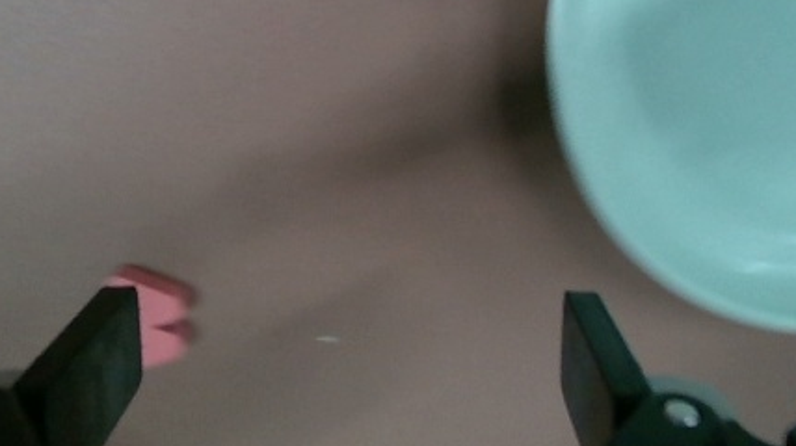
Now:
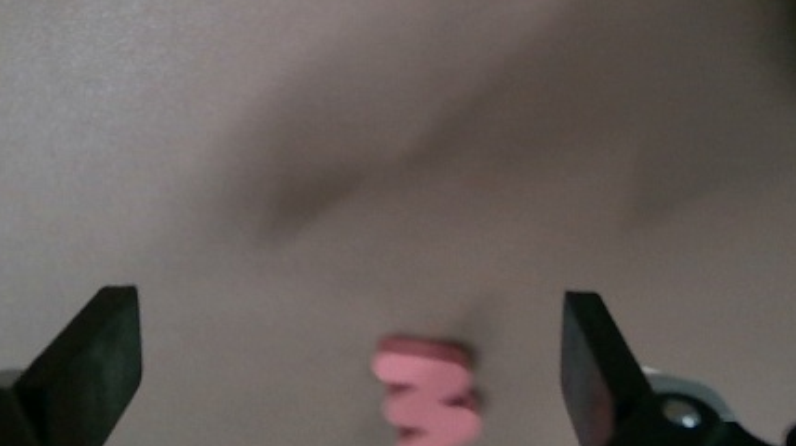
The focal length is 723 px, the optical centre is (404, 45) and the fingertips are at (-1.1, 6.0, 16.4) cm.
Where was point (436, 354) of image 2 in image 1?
[157, 285]
